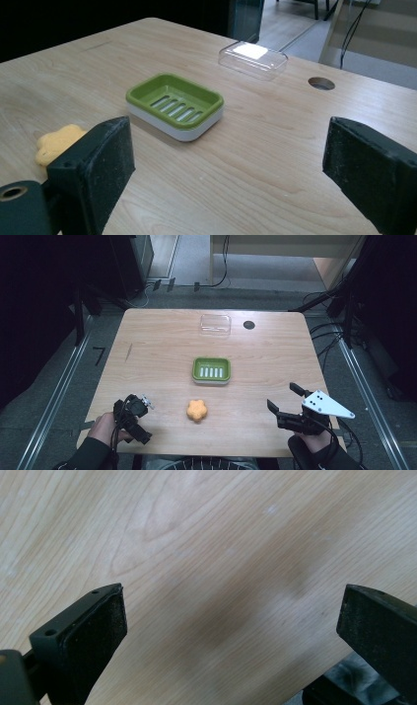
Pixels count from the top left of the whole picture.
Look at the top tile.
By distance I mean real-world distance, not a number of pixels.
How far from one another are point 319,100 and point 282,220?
0.25 m

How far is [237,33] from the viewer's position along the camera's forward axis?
205.7 cm

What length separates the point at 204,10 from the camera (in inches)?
68.69

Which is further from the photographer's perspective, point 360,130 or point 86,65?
point 86,65

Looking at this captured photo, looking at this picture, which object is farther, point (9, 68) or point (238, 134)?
point (9, 68)

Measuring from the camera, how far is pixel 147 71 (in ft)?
1.59

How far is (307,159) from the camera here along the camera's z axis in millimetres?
307

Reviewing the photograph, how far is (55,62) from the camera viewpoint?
510 mm

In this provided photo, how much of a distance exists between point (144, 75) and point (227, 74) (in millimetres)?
162

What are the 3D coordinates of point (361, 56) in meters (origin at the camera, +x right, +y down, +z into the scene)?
(0.871, -0.344, 1.344)

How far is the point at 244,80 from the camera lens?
18.20 inches

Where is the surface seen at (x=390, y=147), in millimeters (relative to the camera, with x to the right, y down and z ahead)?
(54, 9, 69)

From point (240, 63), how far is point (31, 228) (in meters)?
0.47

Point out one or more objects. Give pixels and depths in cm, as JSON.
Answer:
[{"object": "green dish", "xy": [175, 104], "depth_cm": 37.9}]

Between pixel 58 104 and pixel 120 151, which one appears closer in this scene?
pixel 120 151

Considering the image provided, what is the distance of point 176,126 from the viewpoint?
308mm

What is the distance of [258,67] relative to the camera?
1.535 feet

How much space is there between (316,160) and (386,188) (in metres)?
0.26
